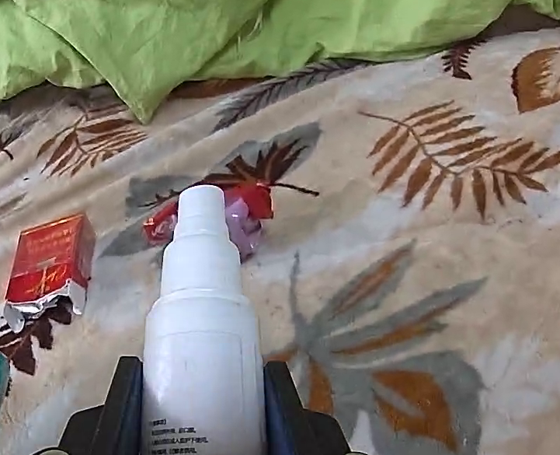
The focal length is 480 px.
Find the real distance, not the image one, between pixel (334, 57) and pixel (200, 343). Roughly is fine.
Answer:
18 inches
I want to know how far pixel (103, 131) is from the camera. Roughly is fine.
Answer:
18 inches
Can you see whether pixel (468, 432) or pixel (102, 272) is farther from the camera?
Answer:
pixel (102, 272)
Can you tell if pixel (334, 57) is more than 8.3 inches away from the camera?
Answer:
yes
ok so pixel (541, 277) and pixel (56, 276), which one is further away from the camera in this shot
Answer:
pixel (56, 276)
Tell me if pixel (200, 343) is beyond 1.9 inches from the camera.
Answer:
yes
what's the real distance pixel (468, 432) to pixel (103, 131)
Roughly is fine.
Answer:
17 inches
